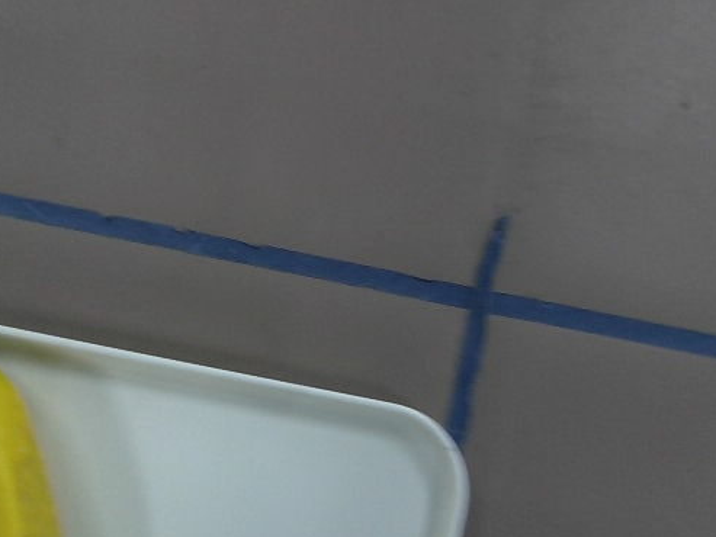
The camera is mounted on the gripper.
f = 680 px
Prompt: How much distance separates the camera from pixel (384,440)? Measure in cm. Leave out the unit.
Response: 27.1

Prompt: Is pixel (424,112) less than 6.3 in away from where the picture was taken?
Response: no

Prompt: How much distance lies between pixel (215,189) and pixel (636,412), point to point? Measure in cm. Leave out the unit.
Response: 20.3

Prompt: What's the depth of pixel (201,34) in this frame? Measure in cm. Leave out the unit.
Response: 31.0

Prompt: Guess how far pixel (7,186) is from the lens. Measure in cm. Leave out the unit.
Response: 28.7

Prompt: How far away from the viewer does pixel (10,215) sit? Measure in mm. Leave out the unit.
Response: 284

